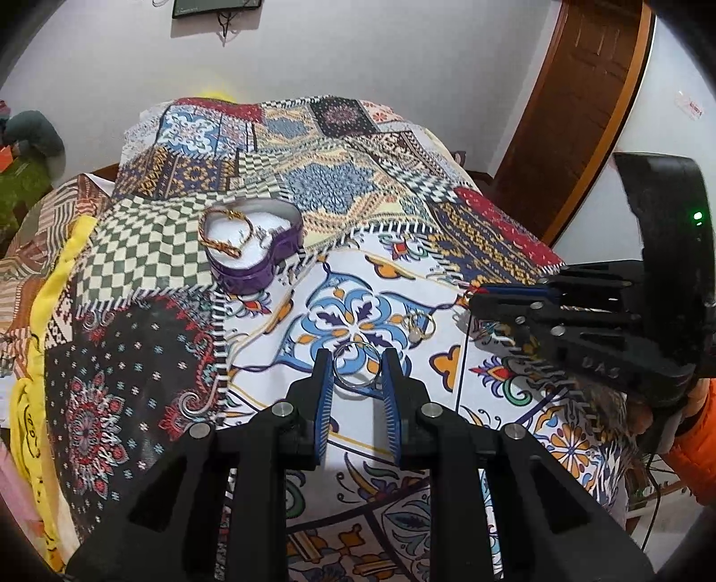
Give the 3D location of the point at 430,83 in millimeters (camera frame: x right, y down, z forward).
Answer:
(433, -1241, 1277)

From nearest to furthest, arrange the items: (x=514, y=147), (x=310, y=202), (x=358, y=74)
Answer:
(x=310, y=202) < (x=358, y=74) < (x=514, y=147)

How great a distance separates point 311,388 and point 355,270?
13.2 centimetres

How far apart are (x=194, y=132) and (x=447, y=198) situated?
0.486 meters

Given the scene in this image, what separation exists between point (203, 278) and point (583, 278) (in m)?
0.313

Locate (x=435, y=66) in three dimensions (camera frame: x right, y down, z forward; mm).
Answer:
(455, -1315, 1189)

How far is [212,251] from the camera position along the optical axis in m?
0.213

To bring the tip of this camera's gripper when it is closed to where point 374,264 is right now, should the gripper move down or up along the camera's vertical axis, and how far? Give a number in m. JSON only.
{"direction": "up", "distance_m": 0.054}

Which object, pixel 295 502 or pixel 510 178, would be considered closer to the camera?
pixel 295 502

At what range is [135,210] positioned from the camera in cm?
26.7

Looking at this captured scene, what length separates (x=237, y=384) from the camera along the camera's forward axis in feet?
0.496

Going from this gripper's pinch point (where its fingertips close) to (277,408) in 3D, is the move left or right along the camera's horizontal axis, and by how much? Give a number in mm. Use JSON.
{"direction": "left", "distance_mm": 26}

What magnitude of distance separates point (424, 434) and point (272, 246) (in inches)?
7.91

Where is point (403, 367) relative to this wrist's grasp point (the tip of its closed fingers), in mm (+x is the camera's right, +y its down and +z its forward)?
(27, 12, 27)

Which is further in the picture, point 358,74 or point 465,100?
point 465,100

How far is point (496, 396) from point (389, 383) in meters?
0.078

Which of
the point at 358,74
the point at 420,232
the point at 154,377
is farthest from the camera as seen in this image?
the point at 358,74

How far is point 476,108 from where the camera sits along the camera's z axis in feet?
4.916

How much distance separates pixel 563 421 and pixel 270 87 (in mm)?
1515

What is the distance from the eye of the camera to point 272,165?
425mm

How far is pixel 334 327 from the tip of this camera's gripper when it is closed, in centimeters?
4.9

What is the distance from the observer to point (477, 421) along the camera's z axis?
0.122 meters

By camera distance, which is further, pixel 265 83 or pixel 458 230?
pixel 265 83

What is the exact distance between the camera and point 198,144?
39.9 cm

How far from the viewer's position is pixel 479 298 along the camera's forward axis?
16.5cm

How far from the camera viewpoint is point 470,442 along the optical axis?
64 millimetres

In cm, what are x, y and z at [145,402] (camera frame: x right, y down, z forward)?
(-14.8, 7.9, 13.5)
